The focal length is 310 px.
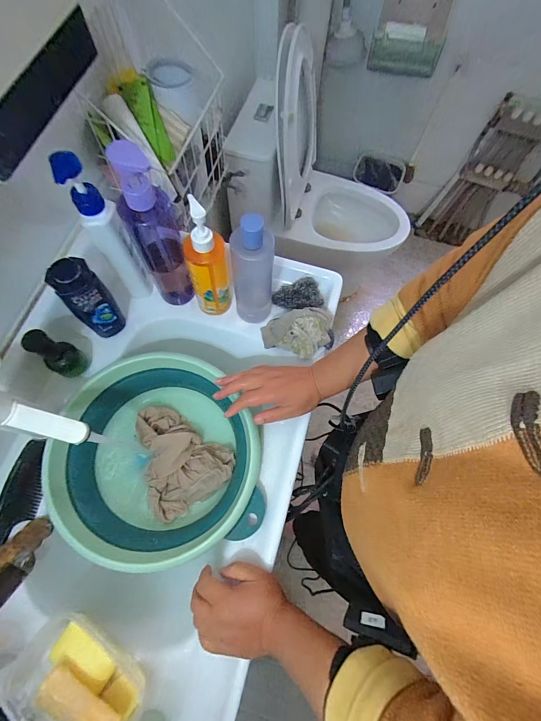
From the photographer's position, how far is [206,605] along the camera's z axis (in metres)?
0.37

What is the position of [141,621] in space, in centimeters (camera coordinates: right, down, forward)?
(-18.5, 37.6, 41.8)

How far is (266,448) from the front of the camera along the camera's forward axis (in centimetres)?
48.4

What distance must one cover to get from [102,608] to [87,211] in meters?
0.55

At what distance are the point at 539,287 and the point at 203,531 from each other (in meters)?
0.47

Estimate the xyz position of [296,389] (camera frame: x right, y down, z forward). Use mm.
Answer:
(38, 45, 451)

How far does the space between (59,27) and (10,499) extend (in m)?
0.61

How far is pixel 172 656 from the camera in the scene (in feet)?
1.27

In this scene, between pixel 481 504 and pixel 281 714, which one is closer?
pixel 481 504

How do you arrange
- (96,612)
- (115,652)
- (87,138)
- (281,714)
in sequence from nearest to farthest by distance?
(115,652)
(96,612)
(87,138)
(281,714)

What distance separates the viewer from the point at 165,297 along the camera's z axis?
0.58m

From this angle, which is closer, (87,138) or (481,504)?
(481,504)

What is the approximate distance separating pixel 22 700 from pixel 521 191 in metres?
2.04

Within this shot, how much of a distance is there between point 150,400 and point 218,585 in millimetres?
328

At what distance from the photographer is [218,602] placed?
36.0 centimetres

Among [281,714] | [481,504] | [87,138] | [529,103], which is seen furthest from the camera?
[529,103]

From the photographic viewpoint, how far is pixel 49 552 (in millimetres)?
457

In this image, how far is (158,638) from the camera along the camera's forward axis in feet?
1.32

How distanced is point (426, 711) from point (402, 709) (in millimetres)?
20

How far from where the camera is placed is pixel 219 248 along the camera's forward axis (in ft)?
1.54

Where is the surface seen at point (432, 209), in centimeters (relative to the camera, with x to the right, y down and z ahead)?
(80.6, -74.7, 159.9)

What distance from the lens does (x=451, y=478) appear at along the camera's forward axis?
8.51 inches

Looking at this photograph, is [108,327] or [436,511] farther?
[108,327]
